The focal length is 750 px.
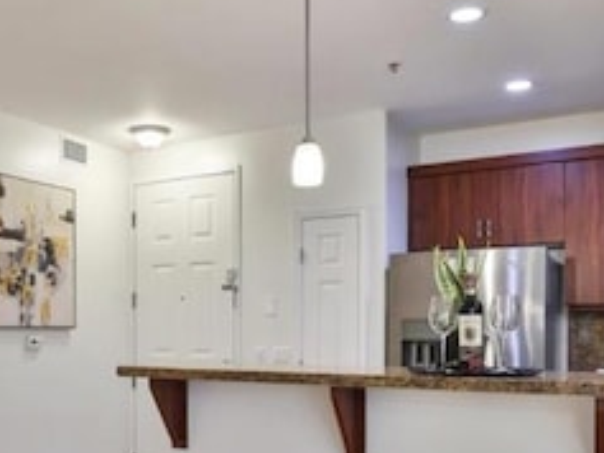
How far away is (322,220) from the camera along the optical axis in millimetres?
5031

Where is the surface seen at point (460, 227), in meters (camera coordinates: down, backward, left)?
(0.04, -5.09, -1.00)

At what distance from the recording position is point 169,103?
462 cm

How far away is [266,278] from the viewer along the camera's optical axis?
5.14 m

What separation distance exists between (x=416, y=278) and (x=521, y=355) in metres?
0.75

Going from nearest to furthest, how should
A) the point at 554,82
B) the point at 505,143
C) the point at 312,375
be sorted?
the point at 312,375, the point at 554,82, the point at 505,143

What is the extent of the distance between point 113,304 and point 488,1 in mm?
3301

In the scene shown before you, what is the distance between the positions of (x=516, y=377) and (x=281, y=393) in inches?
31.5

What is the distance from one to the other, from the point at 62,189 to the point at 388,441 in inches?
134

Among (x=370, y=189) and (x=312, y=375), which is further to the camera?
(x=370, y=189)

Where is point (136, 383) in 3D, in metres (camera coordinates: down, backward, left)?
(1.21, -5.52, 1.28)

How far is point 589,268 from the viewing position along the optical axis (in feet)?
15.7

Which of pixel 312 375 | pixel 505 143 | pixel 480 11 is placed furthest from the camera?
pixel 505 143

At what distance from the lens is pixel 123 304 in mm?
5520

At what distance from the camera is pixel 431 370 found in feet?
7.68

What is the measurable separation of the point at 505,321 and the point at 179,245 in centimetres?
234

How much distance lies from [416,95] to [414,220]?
0.92 meters

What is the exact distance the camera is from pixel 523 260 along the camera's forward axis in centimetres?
452

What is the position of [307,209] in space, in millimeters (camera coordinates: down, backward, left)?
(-85, -5075, -11)

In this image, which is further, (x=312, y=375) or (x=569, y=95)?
(x=569, y=95)

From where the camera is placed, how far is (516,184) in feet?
16.4

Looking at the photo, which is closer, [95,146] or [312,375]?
[312,375]

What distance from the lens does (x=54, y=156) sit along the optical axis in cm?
501
